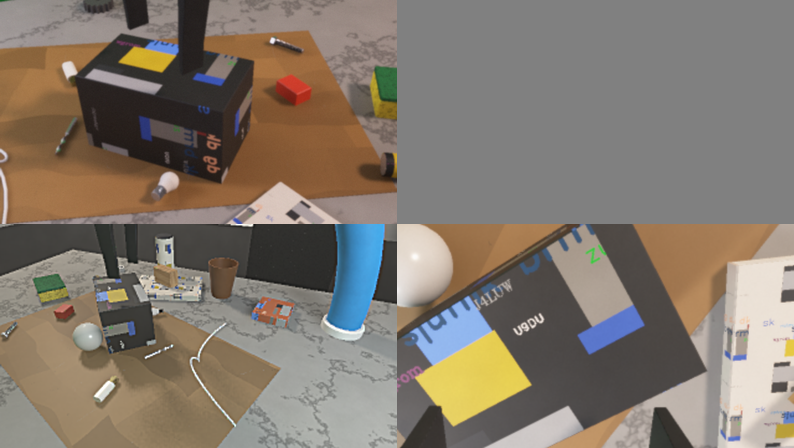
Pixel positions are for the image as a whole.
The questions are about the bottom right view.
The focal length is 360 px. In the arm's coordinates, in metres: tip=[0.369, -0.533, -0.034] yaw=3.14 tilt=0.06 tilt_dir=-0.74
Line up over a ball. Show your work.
Ball: pixel (408, 264)
Spot straight below the gripper: (550, 389)
Offset right in the picture ≈ -0.089 m
Offset up in the picture ≈ 0.059 m
Picture right, in the arm's axes = (cos(yaw), sin(yaw)) = (cos(3.14), sin(3.14)) = (-1.000, 0.002)
Picture up, in the arm's axes = (-sin(yaw), cos(yaw)) = (-0.002, -1.000)
Move = offset right · picture right + offset up · picture up = -0.089 · (-1.000, 0.002) + 0.059 · (-0.002, -1.000) = (0.089, -0.059) m
Goal = tip + move = (0.369, -0.533) + (0.089, -0.059) = (0.458, -0.592) m
Distance to move = √(0.089² + (-0.059)²) = 0.107 m
Lined up to begin with (within 0.02 m)? 0.107 ≥ 0.02, so no
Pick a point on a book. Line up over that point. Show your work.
Book: pixel (768, 375)
Spot straight below the gripper: (550, 389)
Offset right in the picture ≈ 0.162 m
Offset up in the picture ≈ -0.029 m (measured in the arm's xy plane; from this camera angle, the point appears above the landing spot)
Picture right, in the arm's axes = (cos(yaw), sin(yaw)) = (cos(3.14), sin(3.14)) = (-1.000, 0.002)
Picture up, in the arm's axes = (-sin(yaw), cos(yaw)) = (-0.002, -1.000)
Move = offset right · picture right + offset up · picture up = 0.162 · (-1.000, 0.002) + (-0.029) · (-0.002, -1.000) = (-0.162, 0.029) m
Goal = tip + move = (0.369, -0.533) + (-0.162, 0.029) = (0.207, -0.504) m
Distance to move = √((-0.162)² + 0.029²) = 0.165 m
Lined up to begin with (within 0.02 m)? 0.165 ≥ 0.02, so no
